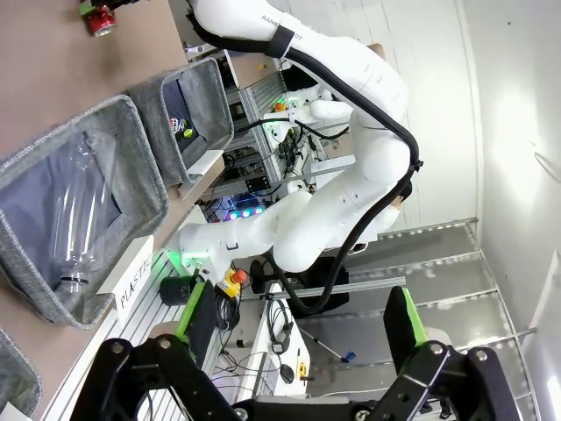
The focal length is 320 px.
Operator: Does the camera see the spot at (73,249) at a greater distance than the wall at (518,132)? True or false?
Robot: false
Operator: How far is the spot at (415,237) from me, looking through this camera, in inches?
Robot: 135.4in
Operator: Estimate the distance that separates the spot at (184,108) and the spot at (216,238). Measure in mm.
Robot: 361mm
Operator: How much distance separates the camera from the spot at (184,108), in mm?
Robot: 759mm
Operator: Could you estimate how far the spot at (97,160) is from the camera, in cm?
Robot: 47.2cm
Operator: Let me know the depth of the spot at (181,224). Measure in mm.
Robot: 912mm
